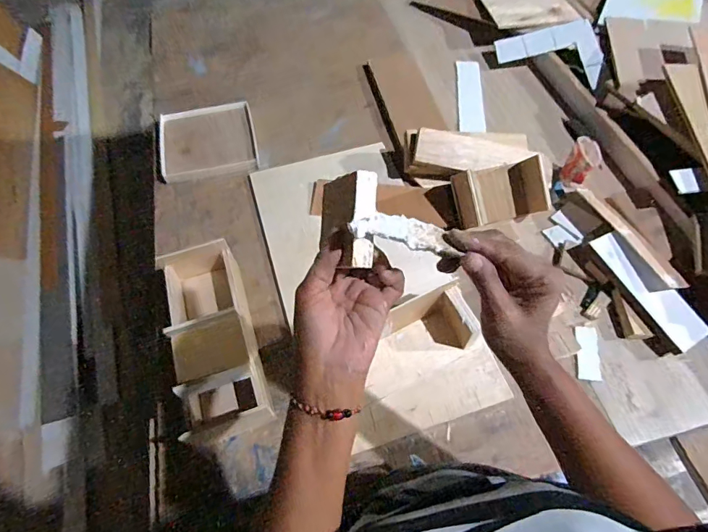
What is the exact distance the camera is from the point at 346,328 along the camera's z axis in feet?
0.998

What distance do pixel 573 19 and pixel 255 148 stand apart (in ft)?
2.353

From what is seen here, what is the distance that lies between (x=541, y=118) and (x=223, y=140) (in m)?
0.620

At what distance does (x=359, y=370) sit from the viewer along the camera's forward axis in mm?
292

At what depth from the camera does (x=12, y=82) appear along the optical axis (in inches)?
66.53

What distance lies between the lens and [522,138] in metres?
0.744

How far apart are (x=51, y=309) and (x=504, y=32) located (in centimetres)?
146.1

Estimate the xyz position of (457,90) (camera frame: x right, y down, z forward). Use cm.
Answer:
(21.3, -35.8, 85.3)

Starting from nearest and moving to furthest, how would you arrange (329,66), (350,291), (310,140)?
1. (350,291)
2. (310,140)
3. (329,66)

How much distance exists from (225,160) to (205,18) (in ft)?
1.629

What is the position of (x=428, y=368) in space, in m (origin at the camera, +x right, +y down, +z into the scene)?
(0.100, 0.136, 0.553)

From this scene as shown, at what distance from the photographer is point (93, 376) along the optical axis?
1265 mm

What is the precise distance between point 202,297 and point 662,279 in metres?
0.651

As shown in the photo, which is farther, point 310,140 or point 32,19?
point 32,19

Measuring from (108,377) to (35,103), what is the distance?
1.164 m

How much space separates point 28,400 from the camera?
3.809ft

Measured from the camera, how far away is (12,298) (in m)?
1.365

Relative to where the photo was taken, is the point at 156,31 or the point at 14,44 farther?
the point at 14,44

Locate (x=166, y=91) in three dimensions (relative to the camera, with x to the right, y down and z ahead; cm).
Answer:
(-39.0, -36.2, 86.5)

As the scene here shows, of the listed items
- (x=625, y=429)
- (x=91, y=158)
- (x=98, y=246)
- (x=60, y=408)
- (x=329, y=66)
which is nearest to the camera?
(x=625, y=429)

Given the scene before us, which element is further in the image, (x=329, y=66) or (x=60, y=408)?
(x=60, y=408)

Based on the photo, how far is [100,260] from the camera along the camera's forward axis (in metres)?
1.394

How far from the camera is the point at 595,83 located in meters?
0.798
